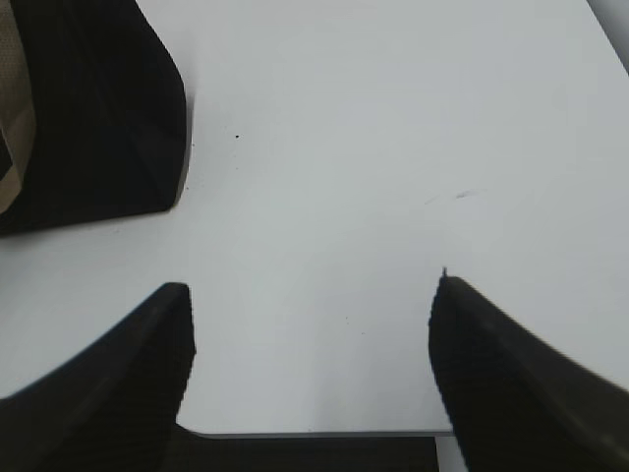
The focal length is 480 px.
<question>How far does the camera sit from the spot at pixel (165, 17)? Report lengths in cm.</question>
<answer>About 60 cm.</answer>
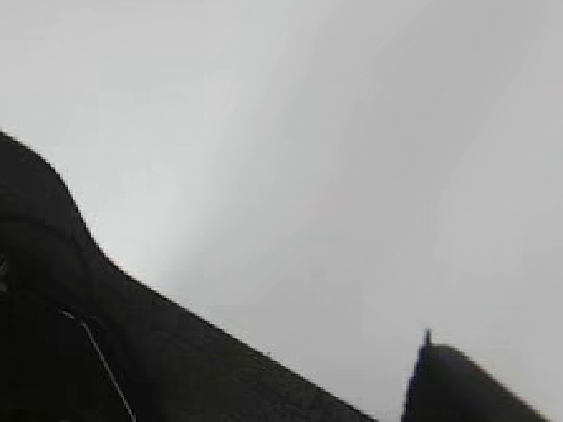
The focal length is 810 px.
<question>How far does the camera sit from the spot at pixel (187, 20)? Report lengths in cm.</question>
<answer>About 33 cm.</answer>
